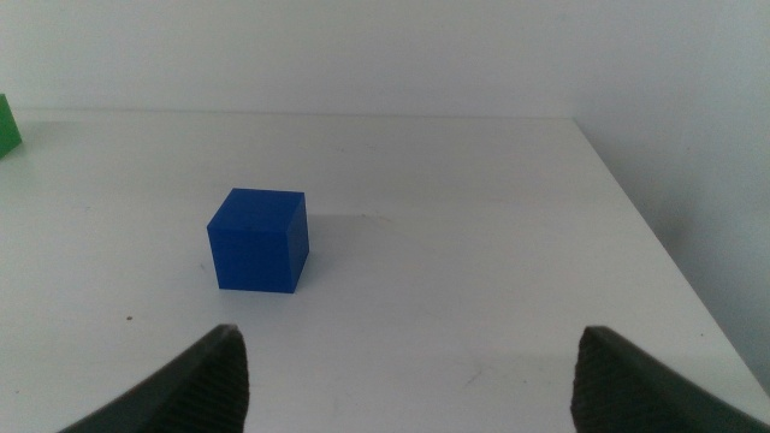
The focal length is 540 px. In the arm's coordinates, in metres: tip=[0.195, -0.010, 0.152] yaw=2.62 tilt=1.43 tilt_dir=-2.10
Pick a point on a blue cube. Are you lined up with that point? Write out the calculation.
Blue cube: pixel (258, 241)
Where the gripper would land if lowered straight down: below the picture
Gap right in the picture ≈ -0.083 m
Gap up in the picture ≈ 0.201 m
Picture right, in the arm's axes = (cos(yaw), sin(yaw)) = (cos(2.62), sin(2.62)) = (-0.867, 0.498)
Picture up, in the arm's axes = (-sin(yaw), cos(yaw)) = (-0.498, -0.867)
Move = gap right × picture right + gap up × picture up = -0.083 × (-0.867, 0.498) + 0.201 × (-0.498, -0.867) = (-0.028, -0.216) m
New position = tip + move = (0.195, -0.010) + (-0.028, -0.216) = (0.167, -0.226) m
Distance to move = √((-0.028)² + (-0.216)²) = 0.218 m
Lined up (within 0.02 m)? 0.218 ≥ 0.02, so no
